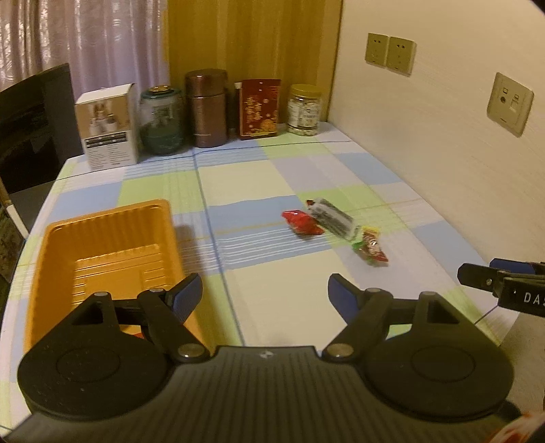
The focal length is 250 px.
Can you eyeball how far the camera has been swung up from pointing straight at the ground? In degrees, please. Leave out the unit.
48
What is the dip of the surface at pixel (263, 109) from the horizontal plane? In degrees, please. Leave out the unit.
89
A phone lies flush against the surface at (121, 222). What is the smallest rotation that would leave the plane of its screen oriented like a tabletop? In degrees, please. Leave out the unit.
76
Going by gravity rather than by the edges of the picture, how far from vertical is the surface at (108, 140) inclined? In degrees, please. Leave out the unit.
0
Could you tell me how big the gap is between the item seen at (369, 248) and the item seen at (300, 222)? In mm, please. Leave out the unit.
57
